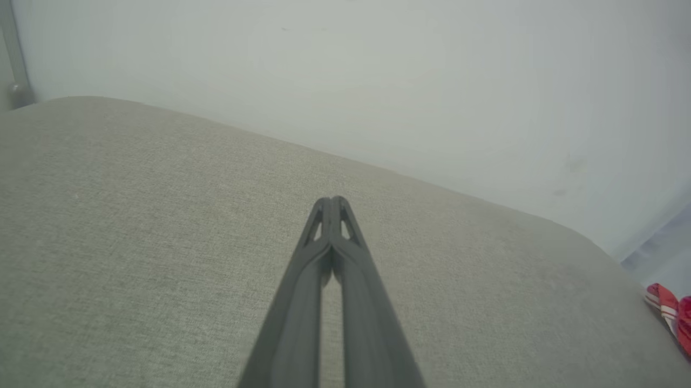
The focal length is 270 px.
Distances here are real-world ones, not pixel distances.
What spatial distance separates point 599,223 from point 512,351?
914 millimetres

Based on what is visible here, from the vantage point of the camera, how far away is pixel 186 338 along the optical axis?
169 millimetres

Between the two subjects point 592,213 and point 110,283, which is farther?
point 592,213

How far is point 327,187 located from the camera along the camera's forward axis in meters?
0.37

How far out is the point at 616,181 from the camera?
76.4cm

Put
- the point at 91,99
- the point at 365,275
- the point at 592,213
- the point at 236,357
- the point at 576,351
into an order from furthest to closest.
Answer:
the point at 592,213 → the point at 91,99 → the point at 576,351 → the point at 236,357 → the point at 365,275

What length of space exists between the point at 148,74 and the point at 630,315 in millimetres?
972

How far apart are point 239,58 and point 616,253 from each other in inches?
54.31

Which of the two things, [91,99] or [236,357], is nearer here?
[236,357]

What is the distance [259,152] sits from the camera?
39.9 cm

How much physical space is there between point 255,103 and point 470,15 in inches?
19.33

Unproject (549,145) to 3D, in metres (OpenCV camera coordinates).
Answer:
(0.541, -0.101, 0.694)

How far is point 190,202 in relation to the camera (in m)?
0.26

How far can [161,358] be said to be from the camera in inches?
6.19

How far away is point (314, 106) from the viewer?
613mm

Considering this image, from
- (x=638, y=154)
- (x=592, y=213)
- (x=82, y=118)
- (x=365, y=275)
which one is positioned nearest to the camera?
(x=365, y=275)

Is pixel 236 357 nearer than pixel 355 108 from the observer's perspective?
Yes

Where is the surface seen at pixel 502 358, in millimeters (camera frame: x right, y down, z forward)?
(143, 160, 234)

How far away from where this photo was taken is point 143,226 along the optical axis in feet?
0.73

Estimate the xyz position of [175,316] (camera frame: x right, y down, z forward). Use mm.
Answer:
(-117, 92, 177)

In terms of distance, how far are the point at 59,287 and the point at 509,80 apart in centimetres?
78.0

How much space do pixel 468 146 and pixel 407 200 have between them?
371mm

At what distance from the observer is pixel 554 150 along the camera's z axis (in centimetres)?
70.2
